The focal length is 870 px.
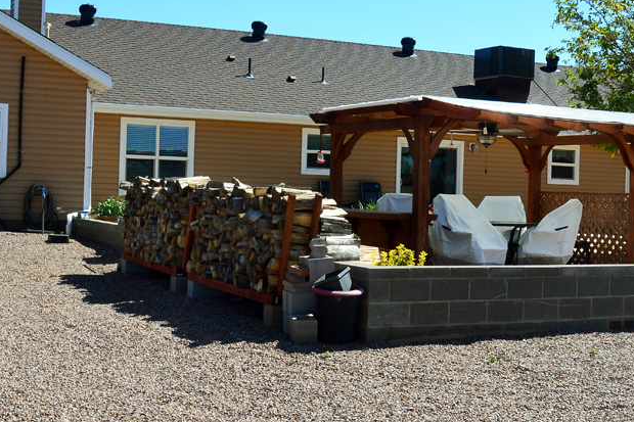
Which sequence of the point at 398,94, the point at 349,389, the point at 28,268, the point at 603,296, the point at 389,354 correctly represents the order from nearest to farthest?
the point at 349,389 → the point at 389,354 → the point at 603,296 → the point at 28,268 → the point at 398,94

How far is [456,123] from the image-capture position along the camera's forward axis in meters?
10.3

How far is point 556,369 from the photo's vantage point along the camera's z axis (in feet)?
21.9

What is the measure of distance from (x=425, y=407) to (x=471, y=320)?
2303 millimetres

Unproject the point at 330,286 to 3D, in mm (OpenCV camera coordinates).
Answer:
(118, 641, 7361)

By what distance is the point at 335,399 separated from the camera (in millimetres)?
5712

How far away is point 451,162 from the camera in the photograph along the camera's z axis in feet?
65.4

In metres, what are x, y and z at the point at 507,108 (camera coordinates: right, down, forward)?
(2.19, -1.18, 9.92)

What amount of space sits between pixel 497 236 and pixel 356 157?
971 cm

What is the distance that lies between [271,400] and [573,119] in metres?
5.63

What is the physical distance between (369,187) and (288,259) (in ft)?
35.8

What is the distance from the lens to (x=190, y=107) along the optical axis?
17.4 m

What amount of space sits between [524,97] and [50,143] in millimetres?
11668

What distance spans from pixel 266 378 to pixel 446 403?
1297mm

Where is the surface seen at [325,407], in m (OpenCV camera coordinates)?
(0.06, 1.25, 5.53)

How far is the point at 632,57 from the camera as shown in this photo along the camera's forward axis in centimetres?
1581

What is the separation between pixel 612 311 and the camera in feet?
27.8

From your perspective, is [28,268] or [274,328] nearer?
[274,328]

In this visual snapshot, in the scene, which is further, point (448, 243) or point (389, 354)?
point (448, 243)

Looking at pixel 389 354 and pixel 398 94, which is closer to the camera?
pixel 389 354

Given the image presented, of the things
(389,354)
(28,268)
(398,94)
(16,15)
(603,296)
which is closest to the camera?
(389,354)

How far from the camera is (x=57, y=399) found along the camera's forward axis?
18.1 feet

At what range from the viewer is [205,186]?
376 inches
